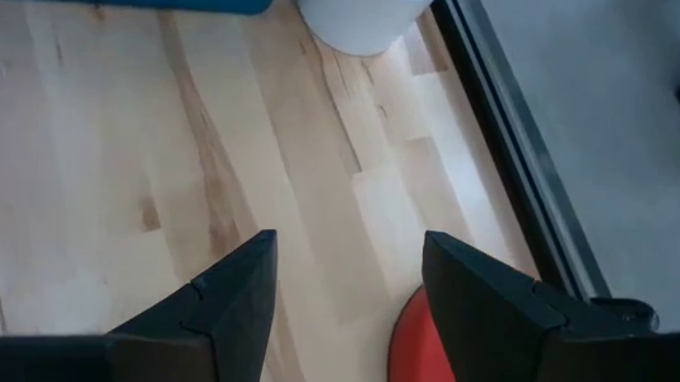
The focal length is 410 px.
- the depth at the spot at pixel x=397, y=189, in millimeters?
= 321
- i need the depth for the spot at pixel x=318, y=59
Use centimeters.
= 32.2
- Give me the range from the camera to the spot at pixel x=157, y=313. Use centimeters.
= 6.3
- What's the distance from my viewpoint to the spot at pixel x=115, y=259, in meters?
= 0.232
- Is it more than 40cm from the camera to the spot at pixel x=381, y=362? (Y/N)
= N
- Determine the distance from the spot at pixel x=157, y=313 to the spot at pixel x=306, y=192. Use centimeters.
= 22.8
